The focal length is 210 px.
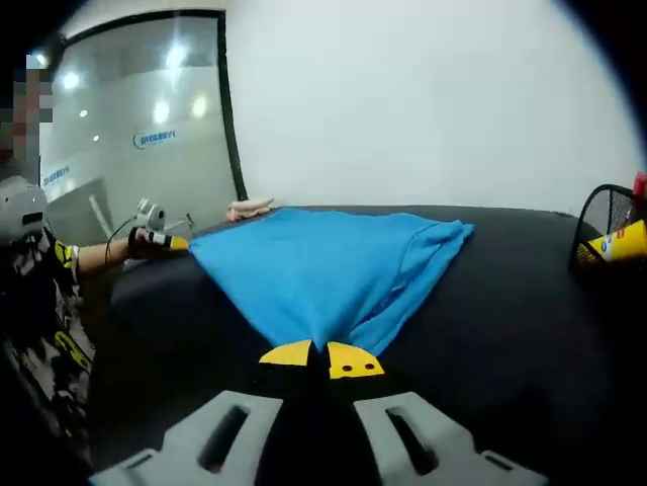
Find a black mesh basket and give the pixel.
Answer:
(610,238)

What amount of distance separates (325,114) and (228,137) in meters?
0.72

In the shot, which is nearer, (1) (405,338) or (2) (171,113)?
(1) (405,338)

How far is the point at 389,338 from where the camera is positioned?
0.423 ft

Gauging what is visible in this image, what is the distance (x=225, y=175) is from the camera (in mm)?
1088

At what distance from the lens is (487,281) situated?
0.15 meters

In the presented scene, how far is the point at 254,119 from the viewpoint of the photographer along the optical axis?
86.0 centimetres

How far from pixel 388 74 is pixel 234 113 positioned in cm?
92.1

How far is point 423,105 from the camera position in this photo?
15.38 inches

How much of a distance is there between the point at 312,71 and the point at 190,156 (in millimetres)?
771

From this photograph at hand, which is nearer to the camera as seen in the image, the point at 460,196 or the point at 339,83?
the point at 460,196

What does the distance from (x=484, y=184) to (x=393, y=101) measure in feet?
0.99

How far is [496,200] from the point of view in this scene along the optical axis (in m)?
0.35

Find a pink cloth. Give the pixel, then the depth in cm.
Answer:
(249, 208), 78.9 cm

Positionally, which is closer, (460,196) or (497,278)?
(497,278)

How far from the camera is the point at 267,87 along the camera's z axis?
0.72 metres

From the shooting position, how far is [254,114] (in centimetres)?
84.7

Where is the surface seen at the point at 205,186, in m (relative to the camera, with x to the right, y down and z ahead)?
(-0.635, -0.304, 1.012)

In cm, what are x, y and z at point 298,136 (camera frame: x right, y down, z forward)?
(-8.7, -39.1, 71.3)
